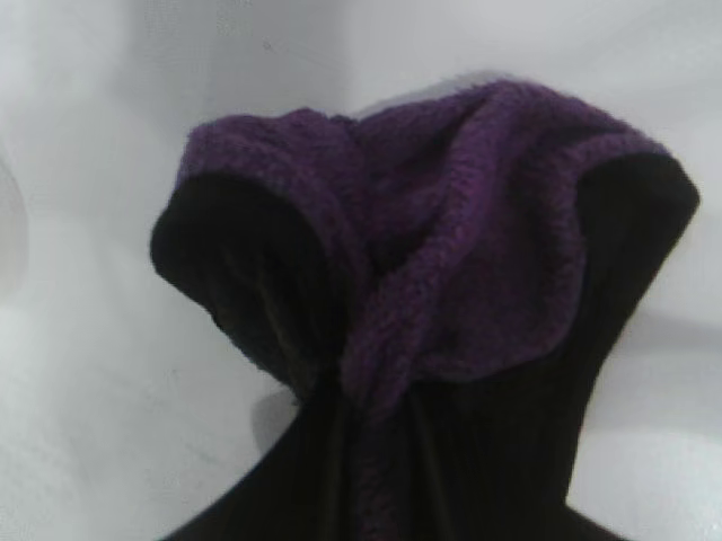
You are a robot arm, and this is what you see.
[request] distance from camera to the spot at [520, 487]? A rough figure will do. Use a full sentence.
[reply] The spot at [520, 487] has a depth from the camera of 8 centimeters.
[request] Estimate the distance from the camera to the spot at [472, 333]. A rough figure will do. Use a full sentence.
[reply] In camera coordinates, the spot at [472, 333] has a depth of 12 centimeters.
[request] Estimate the true distance between the spot at [329, 411] and the spot at [234, 446]. A rough figure will do. Use a full sentence.
[reply] The distance from the spot at [329, 411] to the spot at [234, 446] is 6 centimeters.
[request] Between the spot at [140, 469] and the spot at [472, 333], what's the distance? A rough figure will do. Use a full sentence.
[reply] The spot at [140, 469] and the spot at [472, 333] are 9 centimeters apart.
[request] Guess how far the spot at [329, 411] is from the lens. A rough figure will do. Use a full sentence.
[reply] The distance from the camera to the spot at [329, 411] is 10 centimeters.
